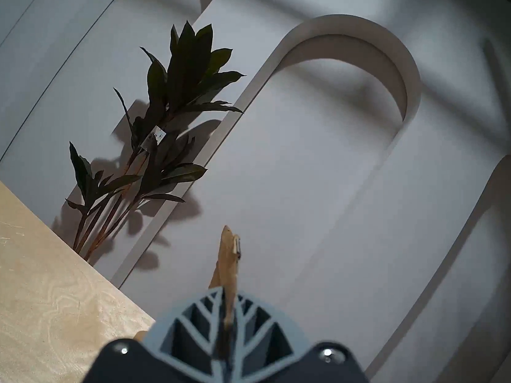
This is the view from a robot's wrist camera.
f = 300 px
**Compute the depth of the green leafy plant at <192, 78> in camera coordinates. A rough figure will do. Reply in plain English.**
About 132 cm from the camera.

